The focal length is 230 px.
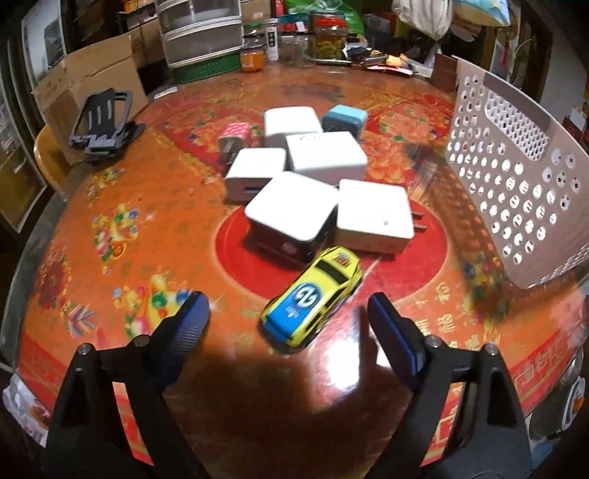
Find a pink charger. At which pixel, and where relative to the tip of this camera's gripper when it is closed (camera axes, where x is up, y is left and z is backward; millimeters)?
(237, 134), offset (126, 48, -63)

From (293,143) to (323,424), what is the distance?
0.196m

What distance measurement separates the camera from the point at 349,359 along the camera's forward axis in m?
0.110

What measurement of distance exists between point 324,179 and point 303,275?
3.27 inches

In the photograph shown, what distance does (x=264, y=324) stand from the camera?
4.12 inches

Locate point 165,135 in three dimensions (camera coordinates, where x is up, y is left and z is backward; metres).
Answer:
(0.146, 0.187, -0.278)

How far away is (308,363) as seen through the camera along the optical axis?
110 mm

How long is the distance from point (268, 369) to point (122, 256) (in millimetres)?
150

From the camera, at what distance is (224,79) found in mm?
453

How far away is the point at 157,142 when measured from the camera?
266mm

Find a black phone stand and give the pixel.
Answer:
(105, 123)

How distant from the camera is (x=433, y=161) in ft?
0.709

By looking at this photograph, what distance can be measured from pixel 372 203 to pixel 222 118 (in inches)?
10.34

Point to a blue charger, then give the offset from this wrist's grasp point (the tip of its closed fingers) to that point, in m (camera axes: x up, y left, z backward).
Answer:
(344, 118), offset (0.156, -0.057, -0.082)

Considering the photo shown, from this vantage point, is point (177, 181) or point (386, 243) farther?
point (177, 181)

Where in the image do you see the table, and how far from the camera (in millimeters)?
[110,276], 142 millimeters

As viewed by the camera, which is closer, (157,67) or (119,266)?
(119,266)

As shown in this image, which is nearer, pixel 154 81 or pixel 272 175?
pixel 272 175

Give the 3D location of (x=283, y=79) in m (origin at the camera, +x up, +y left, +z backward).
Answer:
(0.333, 0.015, -0.409)

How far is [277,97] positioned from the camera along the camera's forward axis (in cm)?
33.1

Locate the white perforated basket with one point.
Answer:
(515,177)

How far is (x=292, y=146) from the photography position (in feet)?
0.559
